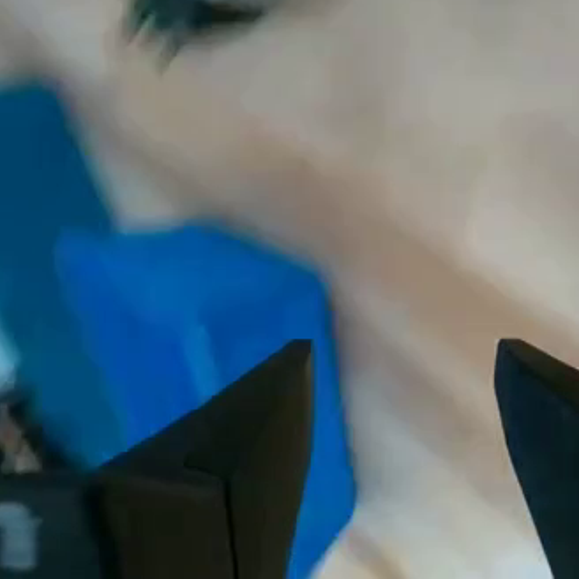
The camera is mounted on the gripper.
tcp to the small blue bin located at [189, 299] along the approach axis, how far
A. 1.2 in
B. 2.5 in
B. 2.5 in
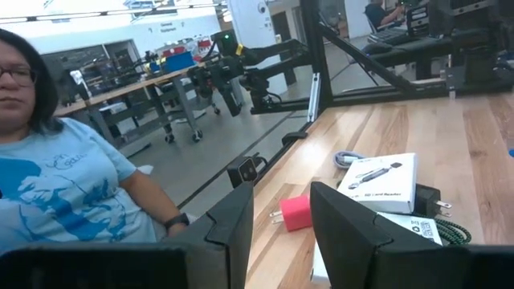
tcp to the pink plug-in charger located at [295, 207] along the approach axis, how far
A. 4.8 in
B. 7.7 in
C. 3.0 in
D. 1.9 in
B. 7.7 in
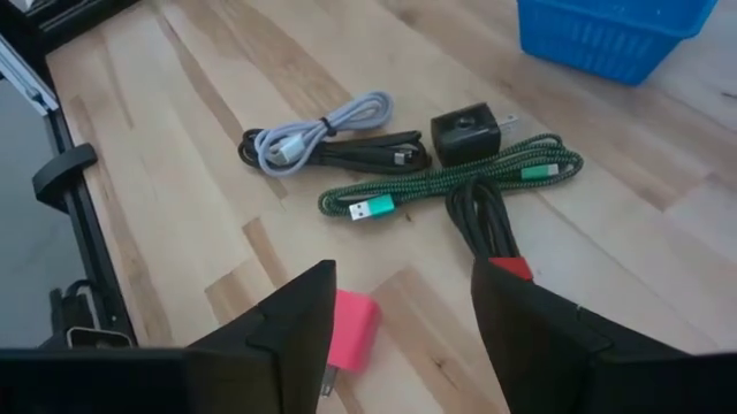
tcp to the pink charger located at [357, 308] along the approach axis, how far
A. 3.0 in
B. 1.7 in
A. 3.0 in
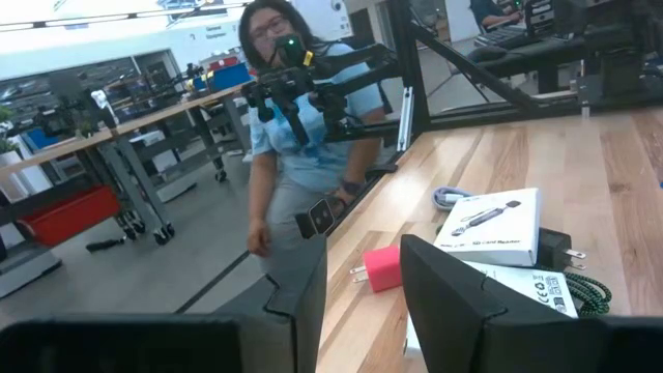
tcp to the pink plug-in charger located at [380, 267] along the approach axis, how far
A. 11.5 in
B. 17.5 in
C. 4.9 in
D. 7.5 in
D. 7.5 in
